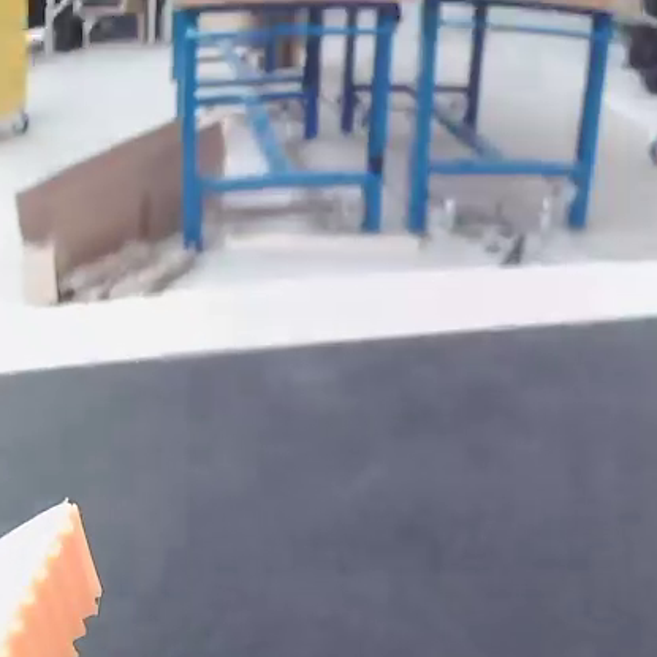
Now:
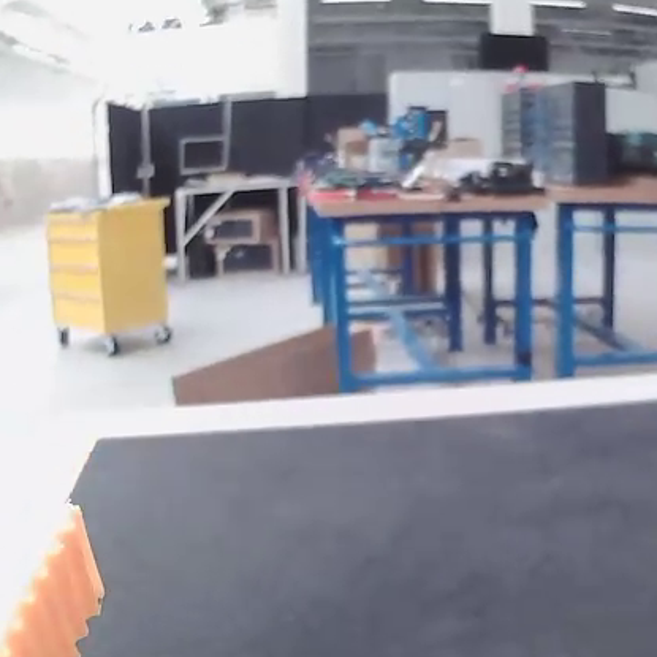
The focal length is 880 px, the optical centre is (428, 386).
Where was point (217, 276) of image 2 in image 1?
[83, 48]
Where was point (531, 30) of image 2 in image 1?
out of view
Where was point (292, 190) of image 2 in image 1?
out of view
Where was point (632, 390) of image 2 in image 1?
[468, 287]
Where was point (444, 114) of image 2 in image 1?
out of view
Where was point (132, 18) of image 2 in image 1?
out of view
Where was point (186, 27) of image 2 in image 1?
out of view
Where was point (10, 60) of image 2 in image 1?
out of view
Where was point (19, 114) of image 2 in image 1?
out of view
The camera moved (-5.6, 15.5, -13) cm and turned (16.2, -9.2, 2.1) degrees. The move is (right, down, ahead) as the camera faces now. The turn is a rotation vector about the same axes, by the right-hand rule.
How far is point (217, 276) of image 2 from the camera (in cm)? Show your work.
Same point in image 1: (83, 48)
Lens distortion: too large to triangulate
Depth by eye ≈ 699.8 cm
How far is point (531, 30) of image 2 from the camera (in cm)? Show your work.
Same point in image 1: out of view, so can't triangulate
Depth by eye ≈ 733.1 cm
